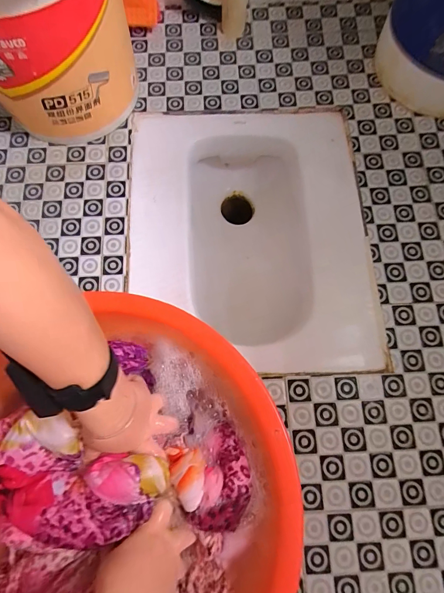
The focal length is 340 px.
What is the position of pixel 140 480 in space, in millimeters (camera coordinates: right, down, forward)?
(-90, 204, 374)

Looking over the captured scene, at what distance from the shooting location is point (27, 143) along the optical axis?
0.650 meters

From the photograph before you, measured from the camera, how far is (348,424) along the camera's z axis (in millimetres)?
505

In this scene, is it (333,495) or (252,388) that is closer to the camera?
(252,388)

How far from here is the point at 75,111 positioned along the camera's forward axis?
574 mm

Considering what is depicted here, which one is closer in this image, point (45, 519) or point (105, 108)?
point (45, 519)

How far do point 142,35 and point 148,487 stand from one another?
861 millimetres

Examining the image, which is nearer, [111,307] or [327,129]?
[111,307]

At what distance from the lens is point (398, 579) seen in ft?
1.486

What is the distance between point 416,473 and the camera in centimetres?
48.5

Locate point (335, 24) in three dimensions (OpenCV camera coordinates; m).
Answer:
(0.243, -0.584, 0.725)

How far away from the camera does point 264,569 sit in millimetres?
362

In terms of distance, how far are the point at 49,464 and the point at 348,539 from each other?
0.404 meters

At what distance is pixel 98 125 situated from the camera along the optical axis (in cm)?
61.9

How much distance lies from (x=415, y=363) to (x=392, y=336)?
0.052 metres

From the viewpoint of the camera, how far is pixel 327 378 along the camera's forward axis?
0.521 meters

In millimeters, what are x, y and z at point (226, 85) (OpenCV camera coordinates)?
(10, -429, 688)

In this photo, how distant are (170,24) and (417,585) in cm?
109.0

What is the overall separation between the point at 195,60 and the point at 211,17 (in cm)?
12.5

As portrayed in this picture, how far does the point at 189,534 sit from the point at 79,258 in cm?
43.2

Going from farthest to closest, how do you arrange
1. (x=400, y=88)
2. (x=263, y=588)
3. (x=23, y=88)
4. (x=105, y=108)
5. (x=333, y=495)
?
(x=400, y=88) > (x=105, y=108) > (x=23, y=88) > (x=333, y=495) > (x=263, y=588)

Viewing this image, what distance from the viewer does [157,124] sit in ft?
2.196

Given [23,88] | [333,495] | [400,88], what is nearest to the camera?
[333,495]
